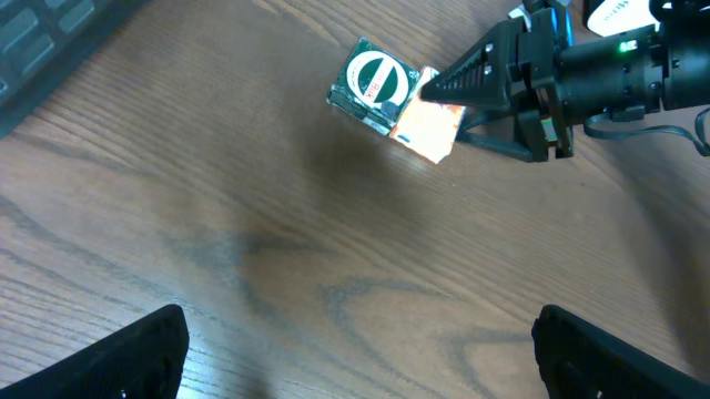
> Along the approach axis only, how far from the fingertips to the green packet?
approx. 24.3 centimeters
> Teleop question: on the wrist feed, do I drive up or down to aim at the green packet?
up
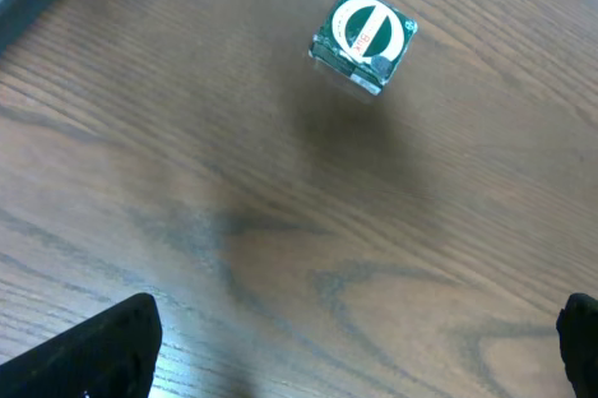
> Along the approach axis only, how far from the fingertips to the green packet?
approx. 24.7 centimeters
> Teleop question: on the wrist feed, do I drive up or down to aim at the green packet?
up
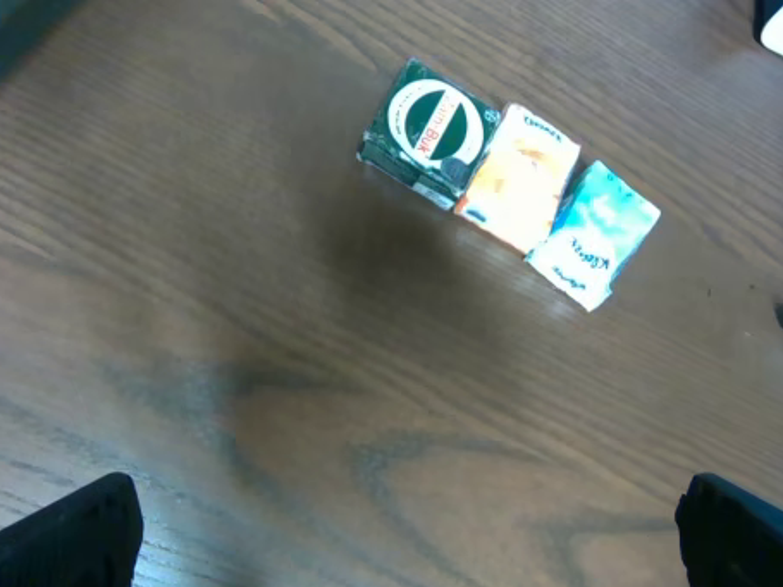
> Along the approach axis only, how far from the fingertips to the green packet near column 432, row 126?
approx. 25.0 centimeters
> Teleop question: on the wrist feed, do I drive up or down to aim at the green packet near column 432, row 126?
up
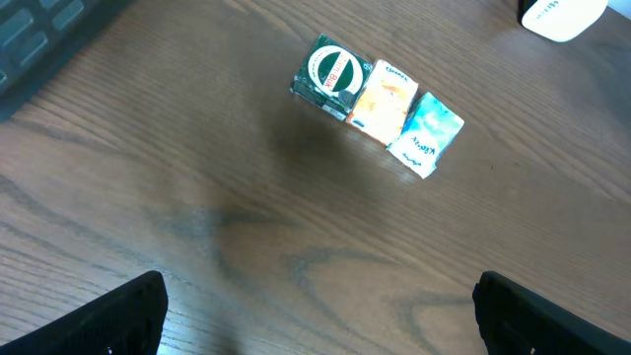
> Along the approach axis only, how far from the fingertips to the green packet near column 331, row 75?
approx. 24.8 centimeters
> Teleop question: on the wrist feed, do I drive up or down to aim at the green packet near column 331, row 75?
up
